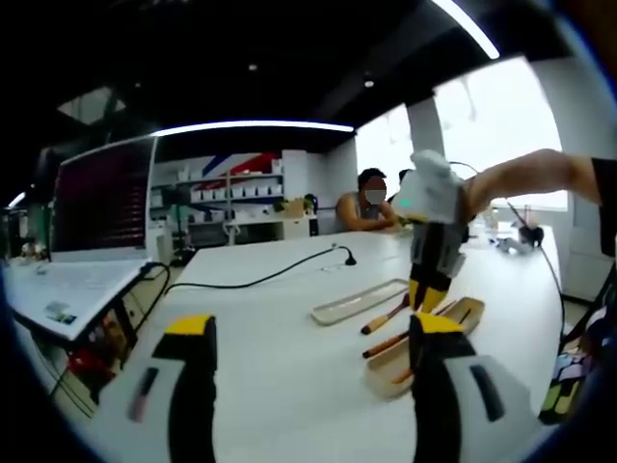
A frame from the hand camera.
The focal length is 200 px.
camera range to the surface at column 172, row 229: 3.445 m.
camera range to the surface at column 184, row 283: 0.473 m.
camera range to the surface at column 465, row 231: 0.185 m.
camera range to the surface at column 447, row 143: 2.187 m.
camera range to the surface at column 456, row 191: 0.167 m.
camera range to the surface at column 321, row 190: 5.537 m.
